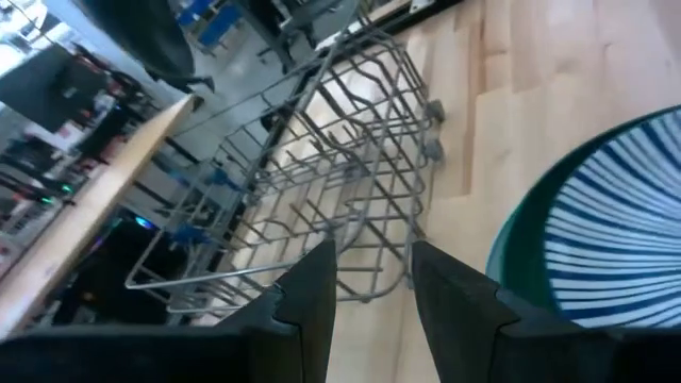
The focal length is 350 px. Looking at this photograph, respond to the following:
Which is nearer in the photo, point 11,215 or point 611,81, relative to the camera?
point 611,81

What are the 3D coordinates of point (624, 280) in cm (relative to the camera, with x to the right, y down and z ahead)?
(16.0, 4.9, 19.4)

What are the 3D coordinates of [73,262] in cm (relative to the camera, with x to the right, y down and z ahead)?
(-115.2, 28.7, 145.7)

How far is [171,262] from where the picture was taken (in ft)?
7.997

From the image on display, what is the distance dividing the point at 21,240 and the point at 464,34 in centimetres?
261.9

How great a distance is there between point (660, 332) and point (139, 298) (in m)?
2.543

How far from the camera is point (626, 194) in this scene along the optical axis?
8.90 inches

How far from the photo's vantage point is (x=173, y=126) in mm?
1901

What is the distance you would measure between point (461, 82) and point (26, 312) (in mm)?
1742

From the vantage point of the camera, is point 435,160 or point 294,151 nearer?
point 435,160

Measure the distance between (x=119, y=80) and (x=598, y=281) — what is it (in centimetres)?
308.7

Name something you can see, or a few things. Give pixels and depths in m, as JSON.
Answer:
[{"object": "rack", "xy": [320, 181], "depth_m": 0.525}, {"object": "striped plate", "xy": [617, 234], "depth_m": 0.213}]

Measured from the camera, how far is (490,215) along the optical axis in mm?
322

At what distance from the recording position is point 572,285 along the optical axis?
0.204 m

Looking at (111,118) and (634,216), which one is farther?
(111,118)

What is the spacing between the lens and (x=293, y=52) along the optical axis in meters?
3.702

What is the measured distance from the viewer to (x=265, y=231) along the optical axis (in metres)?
0.534

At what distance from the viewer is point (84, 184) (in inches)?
89.47
